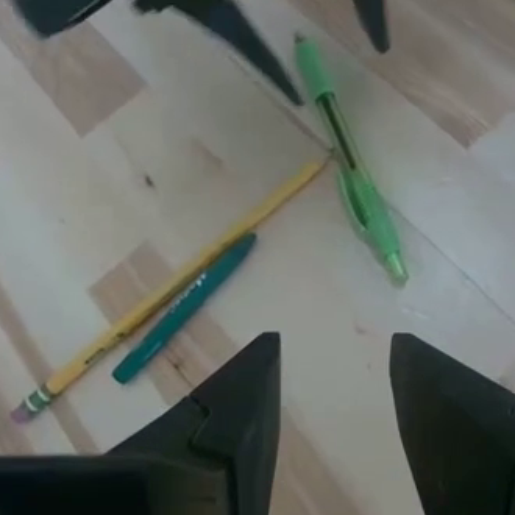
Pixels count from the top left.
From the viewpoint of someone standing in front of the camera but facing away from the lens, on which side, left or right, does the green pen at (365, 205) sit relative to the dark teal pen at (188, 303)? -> right
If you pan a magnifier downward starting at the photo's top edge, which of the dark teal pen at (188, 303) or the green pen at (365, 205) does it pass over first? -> the green pen
